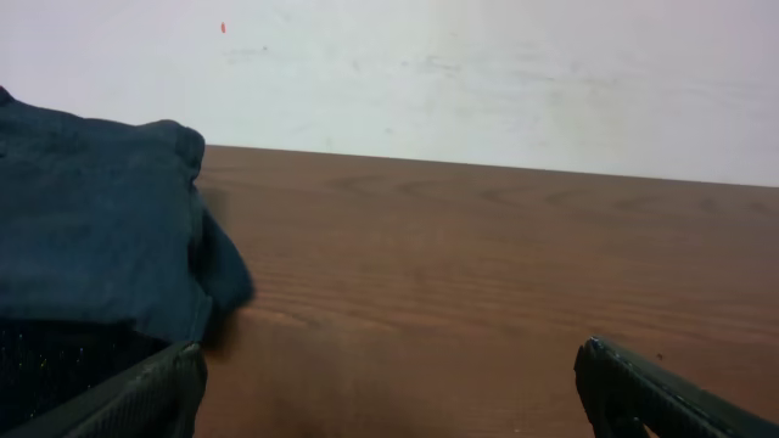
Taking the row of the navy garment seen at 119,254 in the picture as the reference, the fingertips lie below it.
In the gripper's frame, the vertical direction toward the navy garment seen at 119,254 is down.
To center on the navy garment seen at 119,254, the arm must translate left.
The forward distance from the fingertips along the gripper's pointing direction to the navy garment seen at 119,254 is 115 mm.
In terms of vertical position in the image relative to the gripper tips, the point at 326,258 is further up.
